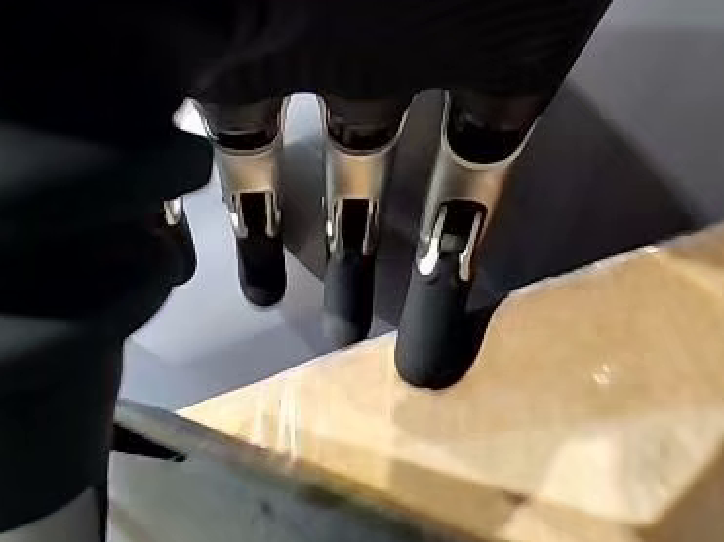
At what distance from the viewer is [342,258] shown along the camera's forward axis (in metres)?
0.17

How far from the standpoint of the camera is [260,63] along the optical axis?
83mm

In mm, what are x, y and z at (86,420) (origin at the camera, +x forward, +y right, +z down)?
(61, -29, 16)

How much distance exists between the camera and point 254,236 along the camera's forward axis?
0.17 meters

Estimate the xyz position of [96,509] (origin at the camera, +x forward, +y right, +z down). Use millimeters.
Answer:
(68, -32, 29)

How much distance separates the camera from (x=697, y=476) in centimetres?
13.7

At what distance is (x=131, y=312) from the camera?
60 millimetres

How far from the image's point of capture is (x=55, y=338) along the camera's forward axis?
53mm

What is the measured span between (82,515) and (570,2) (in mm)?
85

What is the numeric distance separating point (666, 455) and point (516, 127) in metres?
0.08

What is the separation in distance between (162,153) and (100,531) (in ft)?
0.15

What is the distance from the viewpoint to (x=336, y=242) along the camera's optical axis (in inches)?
6.68

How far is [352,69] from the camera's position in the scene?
0.09 m

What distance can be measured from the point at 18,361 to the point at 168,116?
0.03m

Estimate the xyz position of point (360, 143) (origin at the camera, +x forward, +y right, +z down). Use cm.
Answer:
(14.1, -0.1, -2.7)

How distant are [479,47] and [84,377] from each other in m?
0.07

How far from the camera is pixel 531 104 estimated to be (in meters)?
0.11
